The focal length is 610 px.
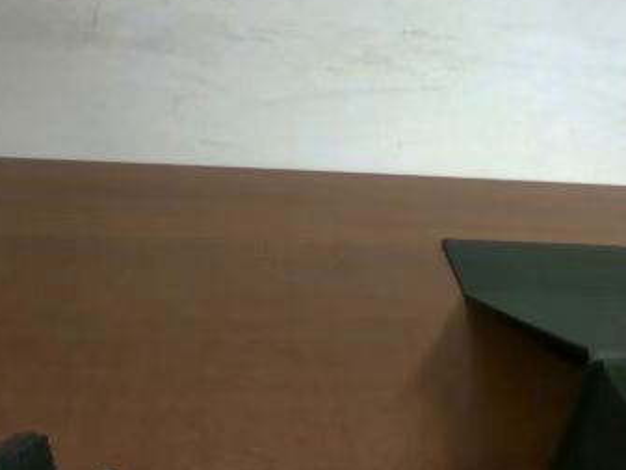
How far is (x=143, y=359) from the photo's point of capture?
36.7 centimetres

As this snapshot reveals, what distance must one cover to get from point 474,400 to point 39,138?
0.483 meters

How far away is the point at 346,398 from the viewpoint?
0.348 m

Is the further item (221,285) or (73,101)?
(73,101)

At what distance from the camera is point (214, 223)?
0.522m

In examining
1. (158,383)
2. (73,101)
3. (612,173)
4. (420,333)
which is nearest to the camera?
(158,383)

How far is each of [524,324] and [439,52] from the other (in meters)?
0.325

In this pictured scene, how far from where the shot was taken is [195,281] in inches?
17.45

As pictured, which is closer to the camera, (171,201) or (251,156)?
(171,201)

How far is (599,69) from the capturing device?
1.977 ft

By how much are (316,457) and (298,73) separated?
1.281 feet

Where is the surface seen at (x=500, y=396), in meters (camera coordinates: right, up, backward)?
(0.114, -0.098, -0.357)

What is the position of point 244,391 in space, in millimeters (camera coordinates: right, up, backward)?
(-39, -90, -349)

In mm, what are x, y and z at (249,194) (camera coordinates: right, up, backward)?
(-59, 38, -579)

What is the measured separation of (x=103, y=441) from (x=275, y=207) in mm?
289

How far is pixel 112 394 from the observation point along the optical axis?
1.117 feet

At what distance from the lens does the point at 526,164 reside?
65.0 cm

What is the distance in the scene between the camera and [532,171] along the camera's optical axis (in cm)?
65.6

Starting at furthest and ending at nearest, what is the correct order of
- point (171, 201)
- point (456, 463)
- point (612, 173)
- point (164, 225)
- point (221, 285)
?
point (612, 173) > point (171, 201) > point (164, 225) > point (221, 285) > point (456, 463)

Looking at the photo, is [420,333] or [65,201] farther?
[65,201]

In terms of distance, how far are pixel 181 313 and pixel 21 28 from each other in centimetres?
32.7

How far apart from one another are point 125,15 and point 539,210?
0.433m

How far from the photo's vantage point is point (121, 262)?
45.9 cm
